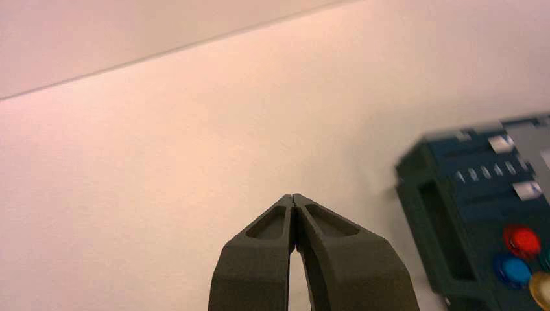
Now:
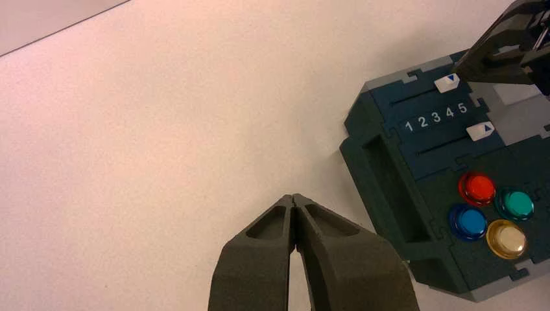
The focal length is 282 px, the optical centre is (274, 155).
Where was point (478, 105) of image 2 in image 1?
[526, 169]
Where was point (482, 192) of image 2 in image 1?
[527, 245]
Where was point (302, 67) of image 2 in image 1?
[362, 113]
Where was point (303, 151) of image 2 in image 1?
[356, 185]
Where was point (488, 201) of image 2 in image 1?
[533, 254]
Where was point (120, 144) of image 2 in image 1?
[197, 155]
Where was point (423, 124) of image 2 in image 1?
[474, 178]
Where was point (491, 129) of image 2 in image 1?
[537, 189]
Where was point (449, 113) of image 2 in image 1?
[498, 172]
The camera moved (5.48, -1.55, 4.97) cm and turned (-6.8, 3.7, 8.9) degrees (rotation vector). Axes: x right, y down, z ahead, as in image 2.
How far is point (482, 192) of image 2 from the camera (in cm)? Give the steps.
In image 1: (527, 245)
Lens distortion: small
Without the rotation = (527, 245) rotated by (6.8, -3.7, -8.9) degrees = (498, 170)
Shift in y = 170 - 192 = -22 px
Pixels from centre = 170 - 155 = 15 px
Depth = (focal length × move down - pixels from centre × move ahead) / shift = (282 × (-1.55) - 15 × 4.97) / (-22) = (-437.1 - 74.55) / (-22) = -511.65 / (-22) = 23.3 cm
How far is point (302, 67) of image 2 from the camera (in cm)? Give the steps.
In image 1: (362, 113)
Lens distortion: small
Without the rotation = (362, 113) rotated by (6.8, -3.7, -8.9) degrees = (334, 67)
Shift in x = 334 - 302 = 32 px
Pixels from centre = 334 - 274 = 60 px
Depth = (focal length × move right - pixels from centre × move ahead) / shift = (282 × 5.48 - 60 × 4.97) / 32 = (1545.36 - 298.2) / 32 = 1247.16 / 32 = 39.0 cm
